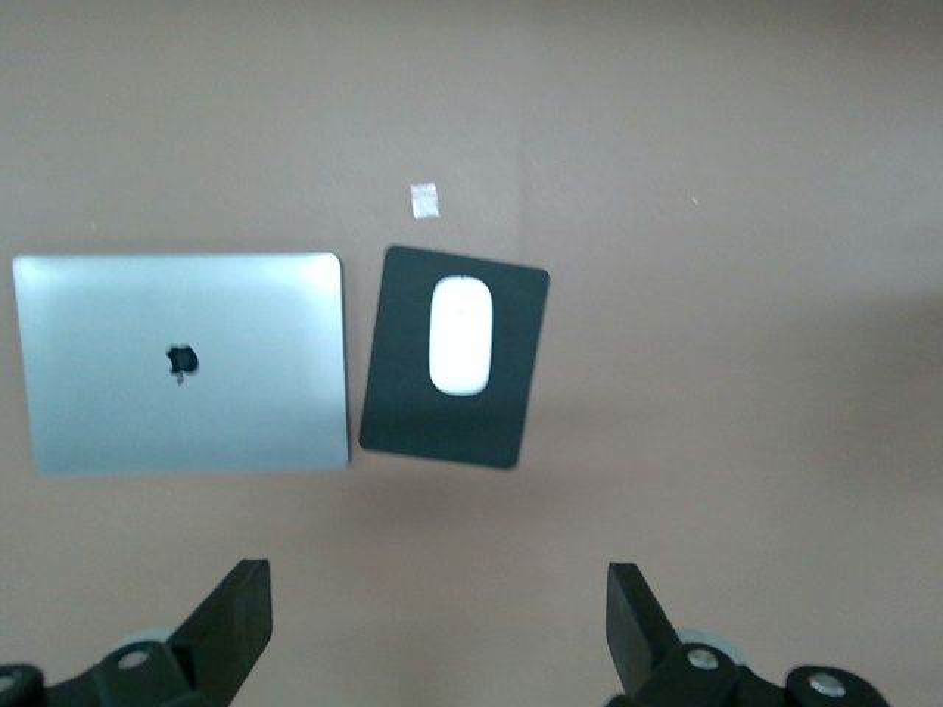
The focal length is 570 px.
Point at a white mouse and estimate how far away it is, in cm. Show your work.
Pixel: (463, 312)
Opposite edges: (458, 395), (463, 276)
Span in the image = √((463 − 458)² + (395 − 276)²) = 119 px
Physical span ≈ 11.8 cm
Depth = focal length × physical span / span in the image = 570 × 11.8 / 119 = 56.5 cm
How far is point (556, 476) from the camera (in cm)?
58.9
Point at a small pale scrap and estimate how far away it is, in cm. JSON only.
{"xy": [423, 192], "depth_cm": 54.7}
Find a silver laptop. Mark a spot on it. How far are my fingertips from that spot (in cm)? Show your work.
Where the fingertips would meet: pixel (440, 575), depth ≈ 16.4 cm
Silver laptop: pixel (168, 361), depth ≈ 54.7 cm
Forward = object depth − fingertip depth = 54.7 − 16.4 = 38.3 cm
Right of the fingertips ≈ -28.6 cm
Down from the fingertips ≈ -6.1 cm
Total distance = √(forward² + right² + down²) = √(38.3² + (-28.6)² + (-6.1)²) = 48.2 cm
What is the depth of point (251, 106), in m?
0.530
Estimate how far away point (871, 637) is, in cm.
62.8
